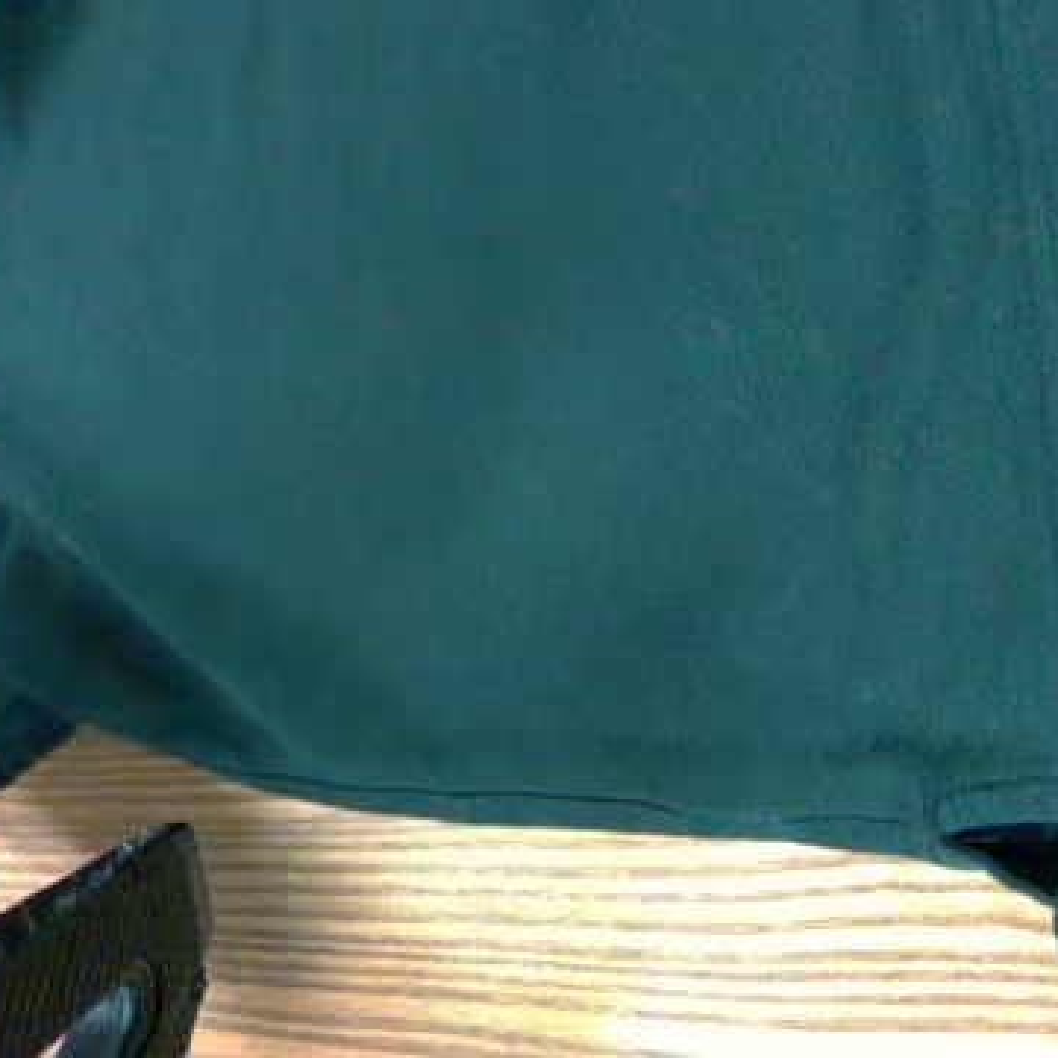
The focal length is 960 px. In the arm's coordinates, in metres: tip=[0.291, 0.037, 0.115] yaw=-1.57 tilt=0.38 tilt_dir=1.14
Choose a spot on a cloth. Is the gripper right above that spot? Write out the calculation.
Cloth: at (465, 409)
Where the gripper would land: (854, 539)
Offset right in the picture ≈ -0.097 m
Offset up in the picture ≈ 0.023 m
Picture right, in the arm's axes = (cos(yaw), sin(yaw)) = (cos(-1.57), sin(-1.57)) = (0.001, -1.000)
Picture up, in the arm's axes = (-sin(yaw), cos(yaw)) = (1.000, 0.001)
Move = offset right × picture right + offset up × picture up = -0.097 × (0.001, -1.000) + 0.023 × (1.000, 0.001) = (0.023, 0.097) m
Target = tip + move = (0.291, 0.037) + (0.023, 0.097) = (0.314, 0.134) m
Length of the move = √(0.023² + 0.097²) = 0.100 m
Lined up (within 0.02 m)? 0.100 ≥ 0.02, so no
